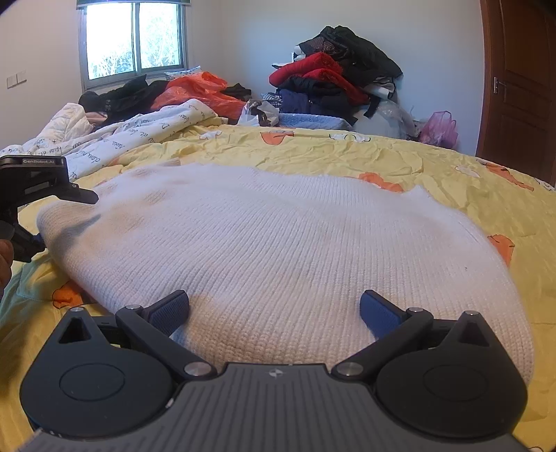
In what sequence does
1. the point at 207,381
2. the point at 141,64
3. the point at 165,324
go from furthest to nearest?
1. the point at 141,64
2. the point at 165,324
3. the point at 207,381

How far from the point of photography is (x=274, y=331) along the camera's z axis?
0.12 meters

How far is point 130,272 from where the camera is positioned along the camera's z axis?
0.509ft

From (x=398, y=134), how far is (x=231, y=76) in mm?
1956

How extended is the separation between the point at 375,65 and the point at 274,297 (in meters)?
2.07

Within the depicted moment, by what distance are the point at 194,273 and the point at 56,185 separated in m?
0.17

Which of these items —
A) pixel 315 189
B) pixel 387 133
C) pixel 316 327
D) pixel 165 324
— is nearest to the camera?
pixel 165 324

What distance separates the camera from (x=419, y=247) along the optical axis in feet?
0.61

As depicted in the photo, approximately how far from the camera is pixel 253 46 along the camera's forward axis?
2.18 m

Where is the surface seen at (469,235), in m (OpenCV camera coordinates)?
(0.179, 0.002, 0.188)

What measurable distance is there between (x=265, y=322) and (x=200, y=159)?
0.41m

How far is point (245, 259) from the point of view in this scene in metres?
0.17

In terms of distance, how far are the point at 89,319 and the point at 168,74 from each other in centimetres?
241.9

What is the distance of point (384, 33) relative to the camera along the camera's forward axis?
5.074 feet

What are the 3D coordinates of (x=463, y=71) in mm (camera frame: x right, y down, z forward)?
(1538, -1309, 1364)

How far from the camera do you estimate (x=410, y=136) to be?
162.1cm

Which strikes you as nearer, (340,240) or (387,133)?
(340,240)

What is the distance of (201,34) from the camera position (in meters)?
2.07

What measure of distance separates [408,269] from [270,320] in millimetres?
104

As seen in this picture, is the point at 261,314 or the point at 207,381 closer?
the point at 207,381

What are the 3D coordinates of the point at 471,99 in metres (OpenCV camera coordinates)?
(1.612, -1.094, 1.443)

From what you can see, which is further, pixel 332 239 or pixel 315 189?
pixel 315 189

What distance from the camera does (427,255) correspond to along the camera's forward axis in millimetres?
177
